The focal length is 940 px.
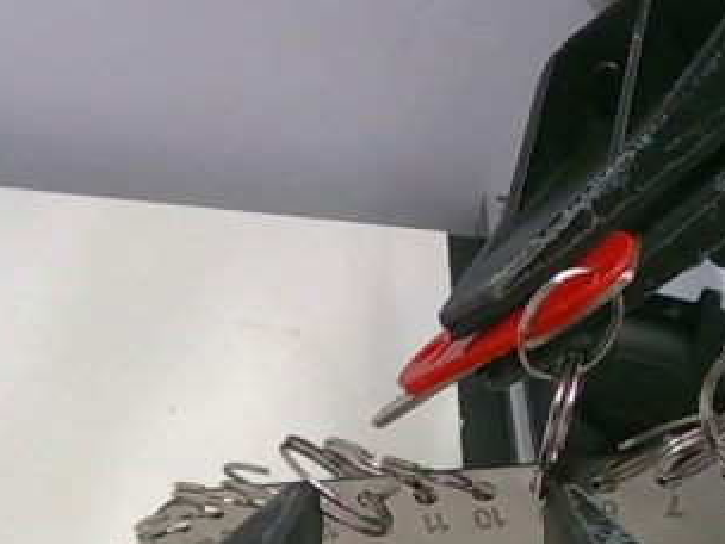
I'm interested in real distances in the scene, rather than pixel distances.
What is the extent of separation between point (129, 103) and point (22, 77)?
0.263ft

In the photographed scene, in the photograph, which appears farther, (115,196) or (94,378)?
(115,196)

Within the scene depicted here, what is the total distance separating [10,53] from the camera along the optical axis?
0.75m

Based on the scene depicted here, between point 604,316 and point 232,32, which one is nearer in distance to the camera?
point 604,316

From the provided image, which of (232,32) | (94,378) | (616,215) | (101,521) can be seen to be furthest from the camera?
(232,32)

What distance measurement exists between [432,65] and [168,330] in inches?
11.48

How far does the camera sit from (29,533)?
501 millimetres

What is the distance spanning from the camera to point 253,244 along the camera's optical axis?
0.72 m

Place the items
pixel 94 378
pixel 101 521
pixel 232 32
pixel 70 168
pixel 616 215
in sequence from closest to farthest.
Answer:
pixel 616 215 → pixel 101 521 → pixel 94 378 → pixel 232 32 → pixel 70 168

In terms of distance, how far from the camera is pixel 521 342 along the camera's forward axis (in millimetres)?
141

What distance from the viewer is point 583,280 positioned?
0.14 m

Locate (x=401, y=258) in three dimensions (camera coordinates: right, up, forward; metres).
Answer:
(0.031, 0.009, 0.728)

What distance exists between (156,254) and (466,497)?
57.0 centimetres

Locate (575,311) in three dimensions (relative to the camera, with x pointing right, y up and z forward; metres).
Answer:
(0.032, -0.006, 0.139)

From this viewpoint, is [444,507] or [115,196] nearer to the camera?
[444,507]

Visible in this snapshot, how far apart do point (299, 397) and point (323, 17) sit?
0.972 feet

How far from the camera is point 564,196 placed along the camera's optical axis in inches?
6.06

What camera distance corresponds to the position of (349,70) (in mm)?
752

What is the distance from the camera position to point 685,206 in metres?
0.14

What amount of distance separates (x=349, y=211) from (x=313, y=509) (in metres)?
0.69

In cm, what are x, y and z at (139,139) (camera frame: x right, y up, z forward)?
(-17.8, 10.4, 79.0)

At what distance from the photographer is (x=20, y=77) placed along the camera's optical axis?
0.76 m

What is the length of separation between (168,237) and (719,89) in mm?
611
